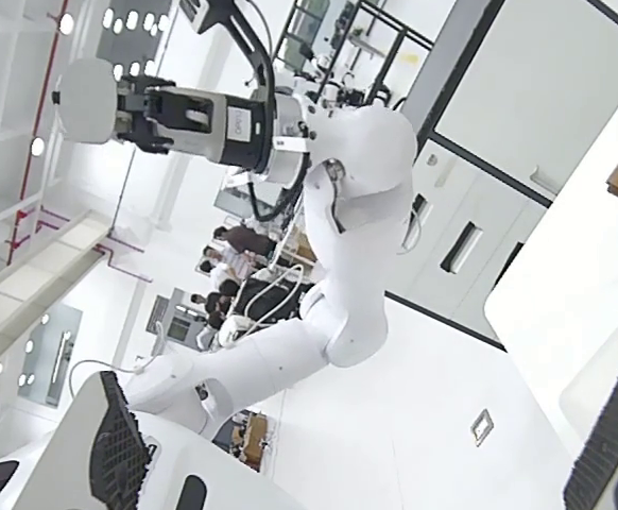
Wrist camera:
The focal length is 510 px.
the point at (2, 64) depth	5.11 meters.
the point at (485, 496) depth	2.08 meters.
the point at (427, 175) depth	1.03 meters.
the point at (44, 413) depth	6.09 meters.
the point at (134, 283) depth	6.22 meters.
